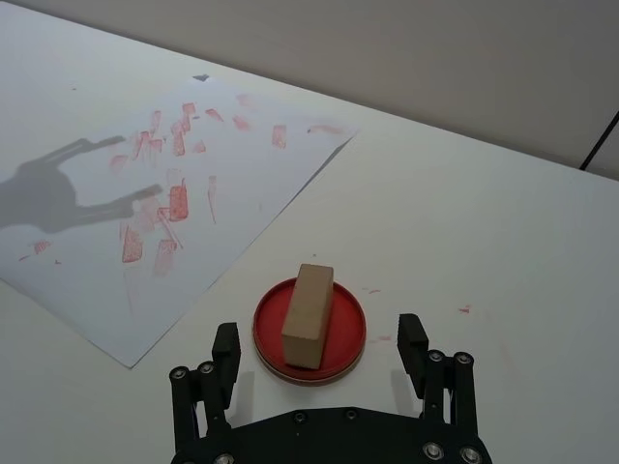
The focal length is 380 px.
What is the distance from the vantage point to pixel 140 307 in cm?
22.9

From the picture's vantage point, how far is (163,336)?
217 millimetres

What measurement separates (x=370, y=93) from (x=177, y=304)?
0.315 m

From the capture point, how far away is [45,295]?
233 millimetres

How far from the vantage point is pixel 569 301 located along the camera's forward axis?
249 mm

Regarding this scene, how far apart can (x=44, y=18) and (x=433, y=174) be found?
1.888 ft

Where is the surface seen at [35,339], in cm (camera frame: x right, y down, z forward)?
(-15.5, 6.1, 21.1)

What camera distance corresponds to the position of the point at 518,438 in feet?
0.610

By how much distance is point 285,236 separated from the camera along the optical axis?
27.8 cm

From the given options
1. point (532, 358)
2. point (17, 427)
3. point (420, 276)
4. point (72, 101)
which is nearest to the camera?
point (17, 427)

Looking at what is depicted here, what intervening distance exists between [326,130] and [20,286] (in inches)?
10.99

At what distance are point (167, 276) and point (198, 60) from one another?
337 millimetres

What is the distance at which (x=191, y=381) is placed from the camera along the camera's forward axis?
147 millimetres

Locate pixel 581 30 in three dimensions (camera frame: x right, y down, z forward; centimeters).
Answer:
(23.1, -17.3, 32.2)

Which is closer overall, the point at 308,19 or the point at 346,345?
the point at 346,345

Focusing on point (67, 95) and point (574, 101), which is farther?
point (67, 95)

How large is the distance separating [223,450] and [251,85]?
407 millimetres

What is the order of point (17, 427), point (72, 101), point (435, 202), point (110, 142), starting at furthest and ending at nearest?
1. point (72, 101)
2. point (110, 142)
3. point (435, 202)
4. point (17, 427)

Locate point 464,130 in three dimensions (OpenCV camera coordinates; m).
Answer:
(0.165, -0.110, 0.408)

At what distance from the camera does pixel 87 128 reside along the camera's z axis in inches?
13.94

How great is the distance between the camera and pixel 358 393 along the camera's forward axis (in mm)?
198

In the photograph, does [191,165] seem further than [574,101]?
No

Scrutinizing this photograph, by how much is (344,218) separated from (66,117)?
11.44 inches
